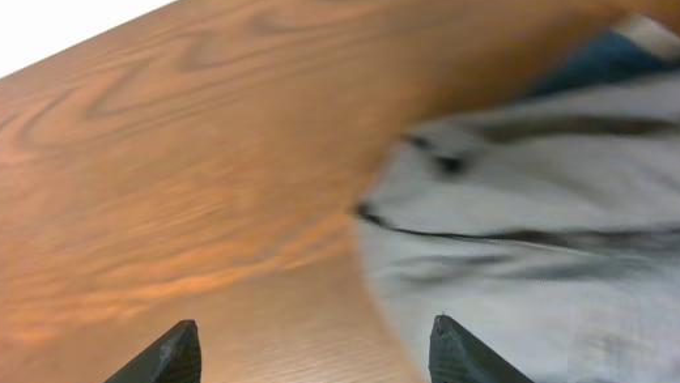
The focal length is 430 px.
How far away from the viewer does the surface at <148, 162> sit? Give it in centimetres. around 46.2 centimetres
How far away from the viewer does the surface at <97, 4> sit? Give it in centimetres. around 47.7 centimetres
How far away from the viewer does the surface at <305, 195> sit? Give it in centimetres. around 41.8 centimetres
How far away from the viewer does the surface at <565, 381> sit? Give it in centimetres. around 31.0 centimetres
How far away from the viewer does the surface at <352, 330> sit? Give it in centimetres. around 38.2 centimetres
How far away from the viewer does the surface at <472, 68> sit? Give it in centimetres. around 41.4 centimetres
